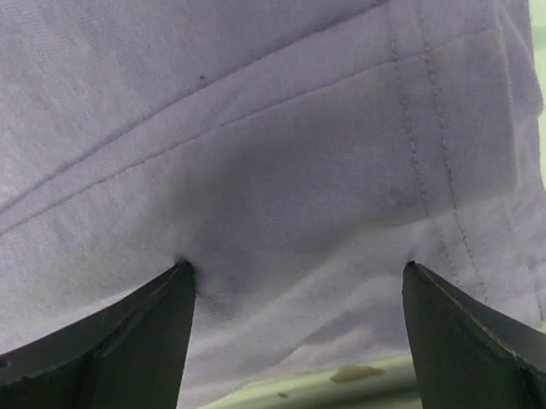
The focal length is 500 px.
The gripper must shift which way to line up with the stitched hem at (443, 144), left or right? right
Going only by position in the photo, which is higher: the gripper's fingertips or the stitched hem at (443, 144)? the stitched hem at (443, 144)
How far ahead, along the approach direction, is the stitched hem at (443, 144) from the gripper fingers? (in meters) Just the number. 0.012
